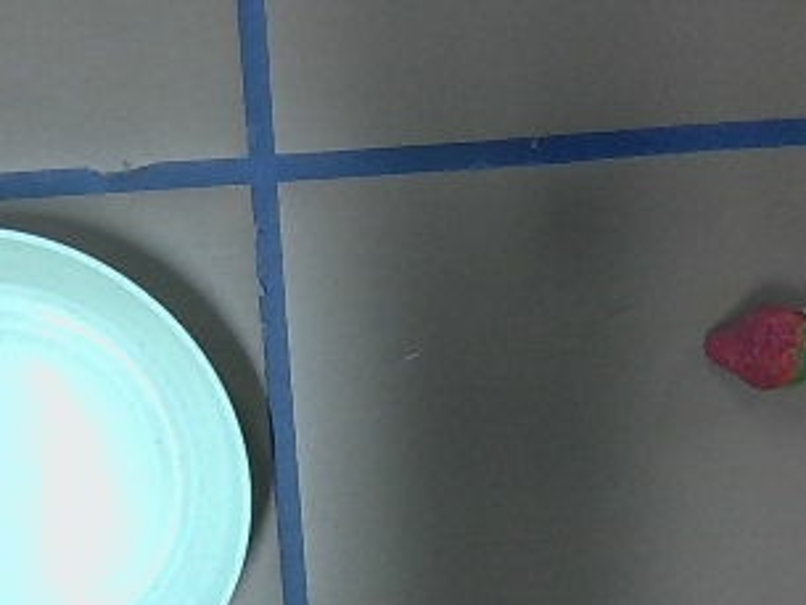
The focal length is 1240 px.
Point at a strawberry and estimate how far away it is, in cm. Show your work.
Pixel: (770, 344)
Endpoints: (761, 307), (761, 389)
Size in the image = 389 - 307 = 82 px
True size ≈ 2.9 cm
Depth = focal length × true size / size in the image = 1240 × 2.9 / 82 = 43.9 cm
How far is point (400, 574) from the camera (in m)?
0.489
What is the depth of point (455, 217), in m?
0.453
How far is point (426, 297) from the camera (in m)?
0.461
